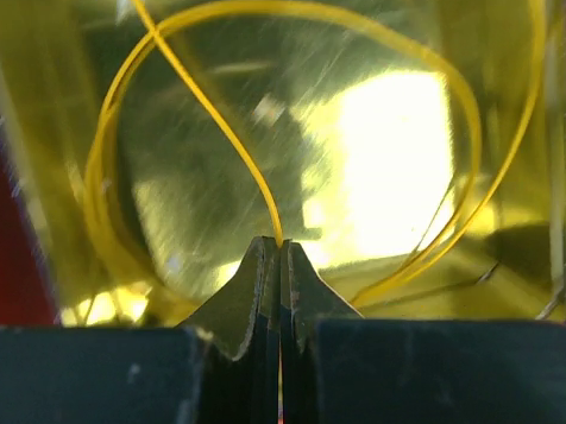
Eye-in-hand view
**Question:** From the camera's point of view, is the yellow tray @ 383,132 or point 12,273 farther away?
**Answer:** yellow tray @ 383,132

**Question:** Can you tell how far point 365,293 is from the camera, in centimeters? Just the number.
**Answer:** 20.5

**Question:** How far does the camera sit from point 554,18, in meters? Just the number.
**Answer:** 0.140

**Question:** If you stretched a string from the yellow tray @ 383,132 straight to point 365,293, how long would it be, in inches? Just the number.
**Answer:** 2.8

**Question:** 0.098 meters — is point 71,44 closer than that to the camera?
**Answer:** No.

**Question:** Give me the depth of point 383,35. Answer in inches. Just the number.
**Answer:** 7.1

